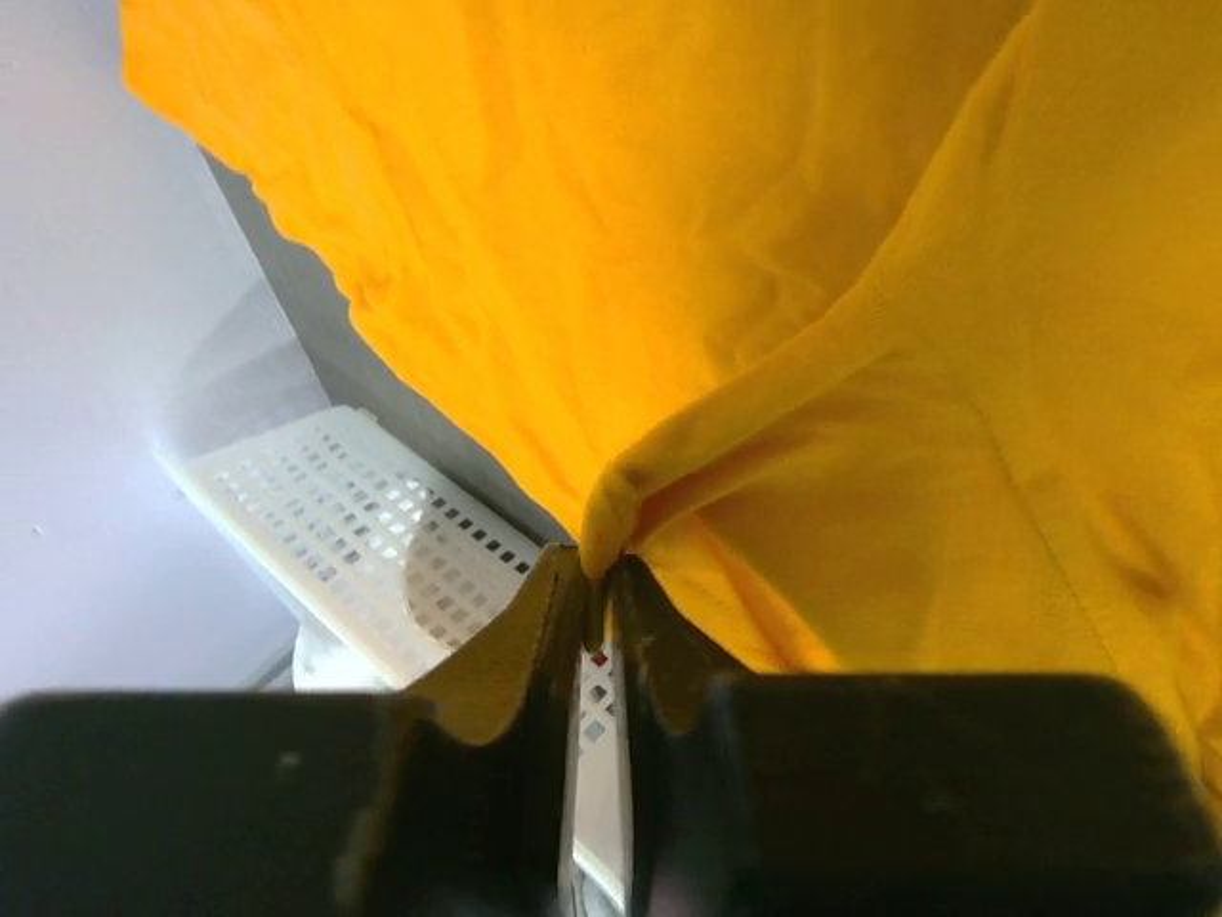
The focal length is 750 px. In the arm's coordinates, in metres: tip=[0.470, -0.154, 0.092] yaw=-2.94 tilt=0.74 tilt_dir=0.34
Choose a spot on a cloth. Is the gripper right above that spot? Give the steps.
Cloth: at (825, 300)
Going straight down, the gripper lands at: (659, 492)
Gap right in the picture: about 0.002 m
Gap up in the picture: about 0.018 m
Picture right, in the arm's axes = (cos(yaw), sin(yaw)) = (cos(-2.94), sin(-2.94)) = (-0.980, -0.200)
Picture up, in the arm's axes = (-sin(yaw), cos(yaw)) = (0.200, -0.980)
Move = gap right * picture right + gap up * picture up = 0.002 * (-0.980, -0.200) + 0.018 * (0.200, -0.980) = (0.002, -0.018) m
New position = tip + move = (0.470, -0.154) + (0.002, -0.018) = (0.472, -0.172) m
Distance to move = sqrt(0.002^2 + (-0.018)^2) = 0.018 m
Lined up (within 0.02 m)? 0.018 < 0.02, so yes
